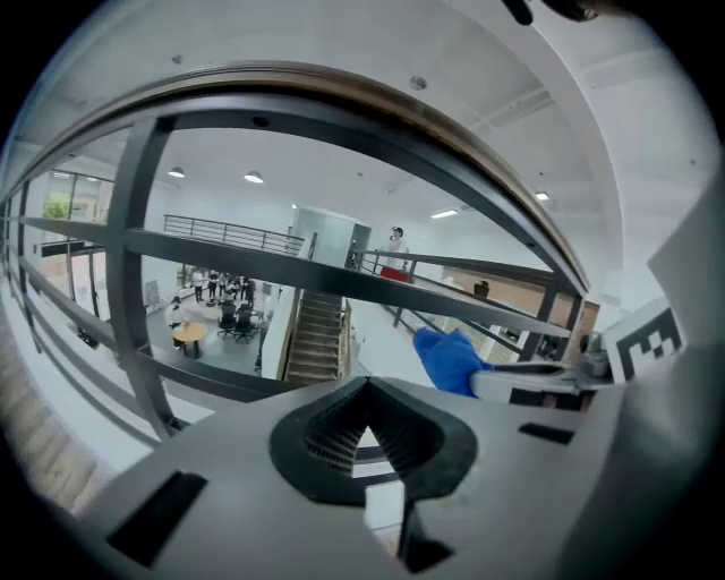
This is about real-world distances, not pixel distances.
Length of the straight line joining the spot at (337,222) and the spot at (445,259)?
Answer:
7.02 metres.
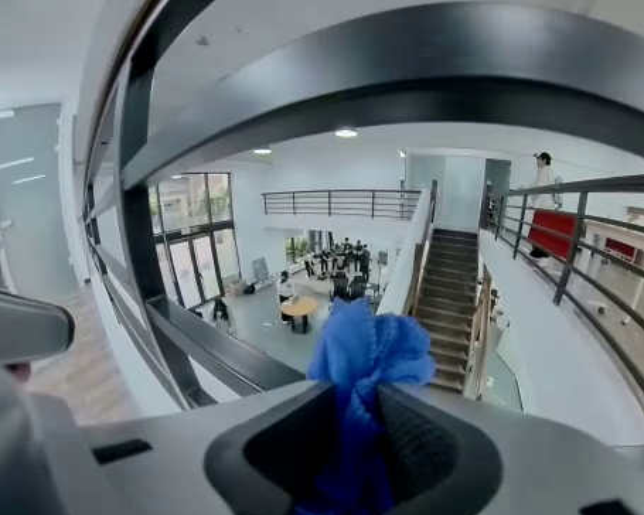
Length of the straight line joining the spot at (225,164) and the spot at (242,241)?
Answer:
2.87 metres.
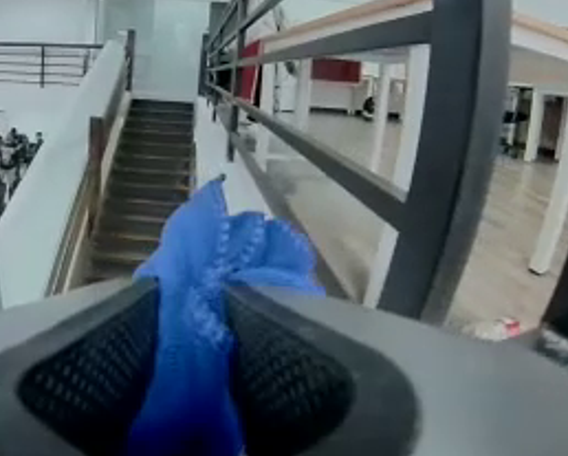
Length of the straight line joining the spot at (302,120) and the spot at (137,9)?
Answer:
6.62 metres.
